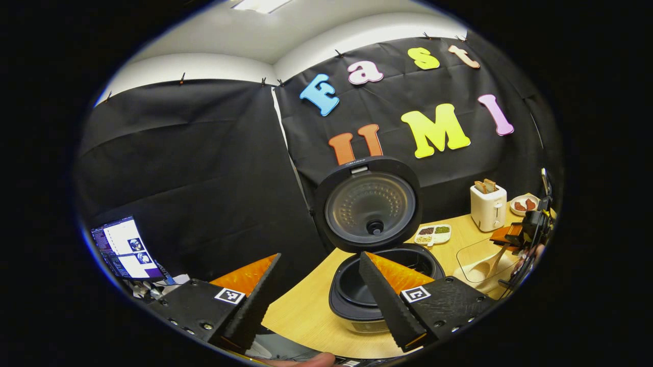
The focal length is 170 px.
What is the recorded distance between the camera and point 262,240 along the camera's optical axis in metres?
0.847

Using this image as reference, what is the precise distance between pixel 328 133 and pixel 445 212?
2.816ft

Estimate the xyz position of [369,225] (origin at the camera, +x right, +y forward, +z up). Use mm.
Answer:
(101, 345, -101)

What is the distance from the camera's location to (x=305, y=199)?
44.62 inches

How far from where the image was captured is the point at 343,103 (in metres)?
0.915

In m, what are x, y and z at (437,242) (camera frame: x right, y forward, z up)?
(0.399, 0.441, -0.231)

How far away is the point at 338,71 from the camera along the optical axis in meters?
0.880

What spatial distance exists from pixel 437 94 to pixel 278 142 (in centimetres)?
107.4

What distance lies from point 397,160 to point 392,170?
22 millimetres

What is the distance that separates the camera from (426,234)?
21.01 inches

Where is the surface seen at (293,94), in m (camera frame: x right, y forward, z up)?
(-0.233, 1.033, 0.782)

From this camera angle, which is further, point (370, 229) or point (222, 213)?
point (222, 213)

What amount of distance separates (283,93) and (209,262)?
138.9cm

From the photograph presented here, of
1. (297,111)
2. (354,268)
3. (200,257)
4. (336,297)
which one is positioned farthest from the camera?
(297,111)

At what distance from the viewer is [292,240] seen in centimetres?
98.7

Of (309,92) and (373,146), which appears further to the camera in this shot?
(309,92)

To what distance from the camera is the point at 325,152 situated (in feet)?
3.356

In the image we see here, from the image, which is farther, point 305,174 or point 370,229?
point 305,174

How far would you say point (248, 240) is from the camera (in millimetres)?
787

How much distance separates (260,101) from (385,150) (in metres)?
0.929

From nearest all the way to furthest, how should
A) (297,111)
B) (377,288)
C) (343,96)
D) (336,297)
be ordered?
(377,288)
(336,297)
(343,96)
(297,111)

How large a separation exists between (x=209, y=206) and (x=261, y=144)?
1.753ft

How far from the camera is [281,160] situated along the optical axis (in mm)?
1045
